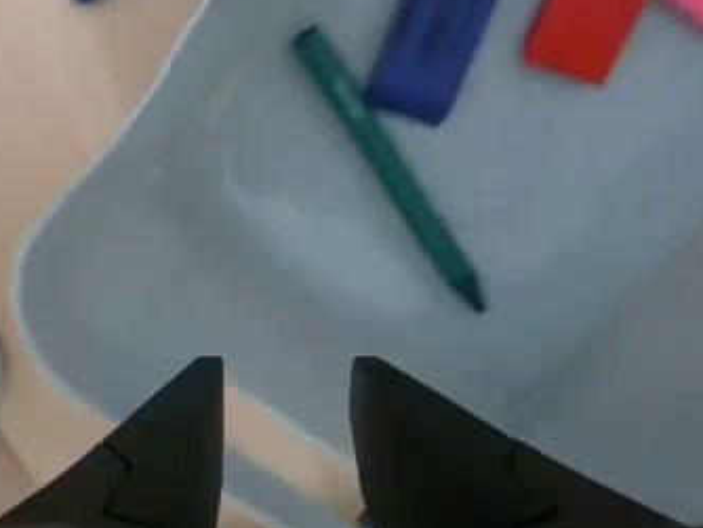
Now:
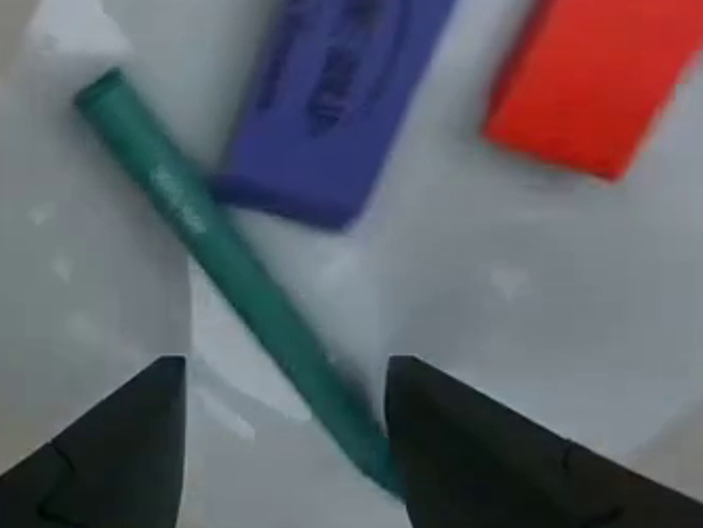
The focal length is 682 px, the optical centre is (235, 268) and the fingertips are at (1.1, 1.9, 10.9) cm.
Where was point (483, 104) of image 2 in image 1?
[522, 38]
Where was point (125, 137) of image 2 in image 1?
[318, 63]
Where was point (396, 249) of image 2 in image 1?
[480, 131]
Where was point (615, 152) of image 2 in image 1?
[601, 68]
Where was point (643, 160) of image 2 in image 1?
[617, 74]
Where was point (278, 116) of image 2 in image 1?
[404, 51]
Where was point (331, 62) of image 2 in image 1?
[435, 19]
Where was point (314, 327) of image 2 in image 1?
[422, 183]
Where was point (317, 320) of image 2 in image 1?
[424, 179]
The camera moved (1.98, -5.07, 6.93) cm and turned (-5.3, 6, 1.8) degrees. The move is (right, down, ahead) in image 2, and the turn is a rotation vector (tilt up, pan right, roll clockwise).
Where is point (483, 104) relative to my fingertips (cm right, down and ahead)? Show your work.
Match in image 1: (522, 38)
Lens distortion: small
Corrected for the turn = (522, 38) rotated by (5.3, -6, -1.8) degrees = (442, -32)
Shift in y = -32 - 104 = -136 px
Pixels from centre = -32 - 268 = -300 px
Depth = (focal length × move down - pixels from centre × move ahead) / shift = (682 × (-5.07) - (-300) × 6.93) / (-136) = (-3457.74 - (-2079)) / (-136) = -1378.74 / (-136) = 10.1 cm
Right of the camera = (x - centre x) × depth / focal length = (483 - 235) × 10.1 / 682 = 3.7 cm
Down from the camera = (y - centre y) × depth / focal length = (104 - 268) × 10.1 / 682 = -2.4 cm
From the fingertips = (right, down, depth) - fingertips = (3.7, -2.4, 10.1) - (1.1, 1.9, 10.9) = (2.6, -4.3, -0.8) cm
Between the fingers? no
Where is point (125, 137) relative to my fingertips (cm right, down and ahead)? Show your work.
Match in image 1: (318, 63)
Lens distortion: small
Corrected for the turn = (318, 63) rotated by (5.3, -6, -1.8) degrees = (240, -8)
Shift in y = -8 - 137 = -145 px
Pixels from centre = -8 - 268 = -276 px
Depth = (focal length × move down - pixels from centre × move ahead) / shift = (682 × (-5.07) - (-276) × 6.93) / (-145) = (-3457.74 - (-1912.68)) / (-145) = -1545.06 / (-145) = 10.7 cm
Right of the camera = (x - centre x) × depth / focal length = (125 - 235) × 10.7 / 682 = -1.7 cm
Down from the camera = (y - centre y) × depth / focal length = (137 - 268) × 10.7 / 682 = -2.1 cm
From the fingertips = (right, down, depth) - fingertips = (-1.7, -2.1, 10.7) - (1.1, 1.9, 10.9) = (-2.8, -4.0, -0.2) cm
Between the fingers? no
